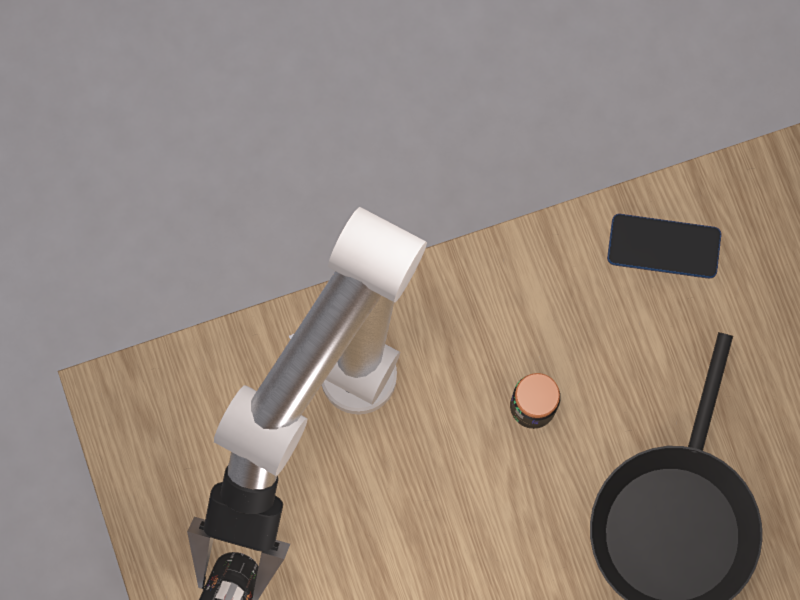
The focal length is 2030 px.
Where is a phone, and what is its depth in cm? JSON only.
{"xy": [664, 246], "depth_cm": 294.3}
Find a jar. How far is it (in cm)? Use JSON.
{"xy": [535, 400], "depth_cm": 280.3}
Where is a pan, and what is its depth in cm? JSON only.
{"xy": [678, 516], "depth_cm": 286.2}
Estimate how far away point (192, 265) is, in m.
3.769
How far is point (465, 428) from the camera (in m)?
2.892
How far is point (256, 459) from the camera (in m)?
2.553
